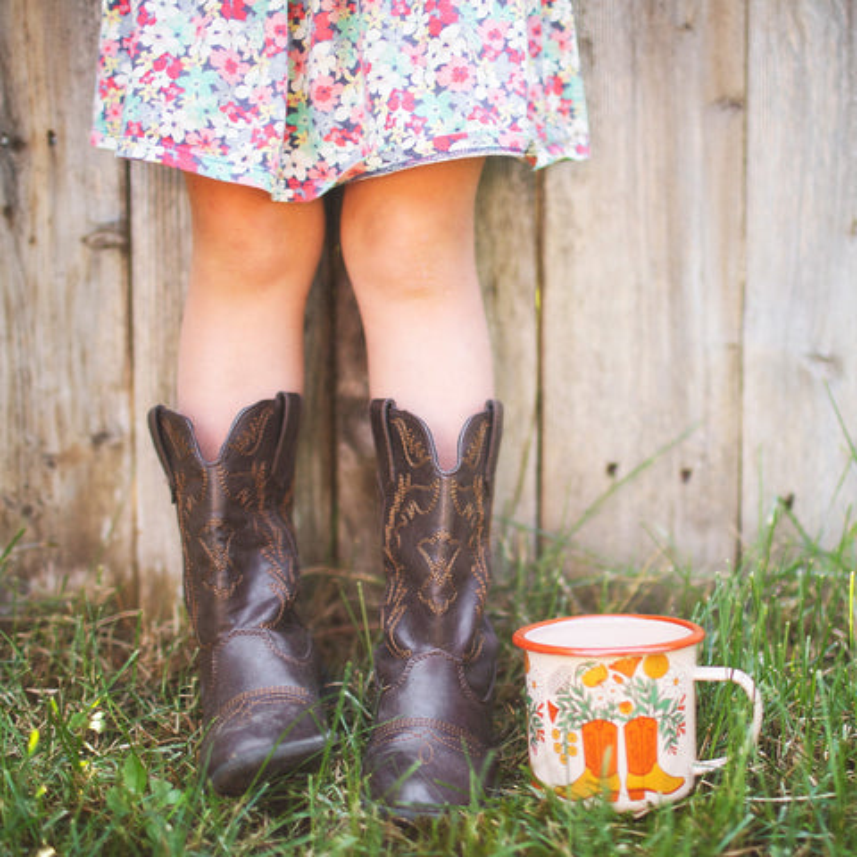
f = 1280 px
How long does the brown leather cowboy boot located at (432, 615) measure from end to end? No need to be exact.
roughly 25cm
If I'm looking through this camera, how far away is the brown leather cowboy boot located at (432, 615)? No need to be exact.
roughly 83cm
